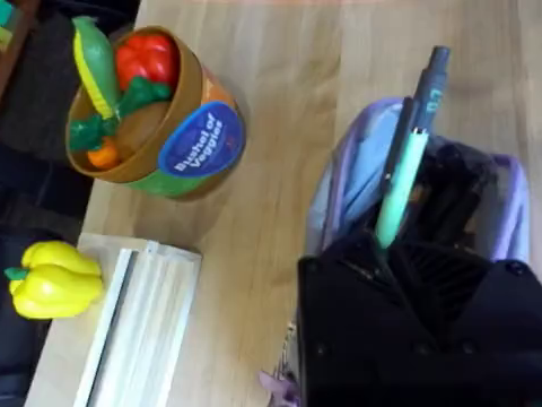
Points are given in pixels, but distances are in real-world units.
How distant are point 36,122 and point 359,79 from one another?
2369 mm

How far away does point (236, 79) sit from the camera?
1.446 feet

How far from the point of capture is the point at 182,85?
0.309 meters

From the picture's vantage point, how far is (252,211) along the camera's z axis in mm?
366

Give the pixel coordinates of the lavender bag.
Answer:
(500, 209)

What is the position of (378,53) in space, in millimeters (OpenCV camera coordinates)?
(96, -132, 361)

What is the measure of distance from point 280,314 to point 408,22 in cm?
27.3

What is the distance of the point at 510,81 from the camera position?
0.957 ft

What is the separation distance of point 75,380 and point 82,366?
0.012 metres

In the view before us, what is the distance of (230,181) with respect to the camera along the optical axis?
0.392 m

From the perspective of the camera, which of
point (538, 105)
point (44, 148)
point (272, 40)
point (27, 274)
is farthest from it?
point (44, 148)

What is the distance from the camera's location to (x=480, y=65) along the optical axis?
0.309 m

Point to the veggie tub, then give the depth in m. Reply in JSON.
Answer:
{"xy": [156, 124], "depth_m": 0.321}

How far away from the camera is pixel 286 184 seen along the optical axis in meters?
0.358

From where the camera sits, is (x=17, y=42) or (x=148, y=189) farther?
(x=17, y=42)

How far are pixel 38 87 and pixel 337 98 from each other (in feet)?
8.331

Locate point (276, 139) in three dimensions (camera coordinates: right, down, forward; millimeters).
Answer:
(5, -59, 383)

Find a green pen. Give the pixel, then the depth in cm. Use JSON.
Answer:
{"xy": [404, 170], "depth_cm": 17.3}

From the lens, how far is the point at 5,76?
1118 mm

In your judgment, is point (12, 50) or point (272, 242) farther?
point (12, 50)
